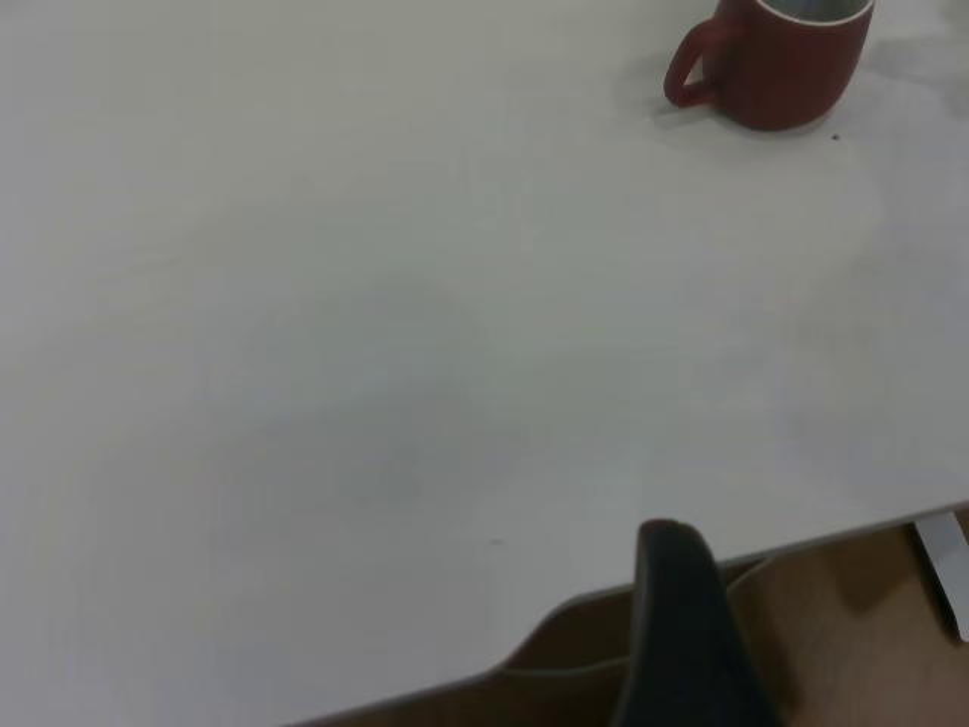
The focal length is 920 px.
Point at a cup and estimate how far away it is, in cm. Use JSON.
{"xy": [778, 59], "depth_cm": 53.4}
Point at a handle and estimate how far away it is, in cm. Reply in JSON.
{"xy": [718, 31], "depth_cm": 53.2}
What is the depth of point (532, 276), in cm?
53.4
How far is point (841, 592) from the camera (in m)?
1.23
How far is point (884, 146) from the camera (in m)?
0.59
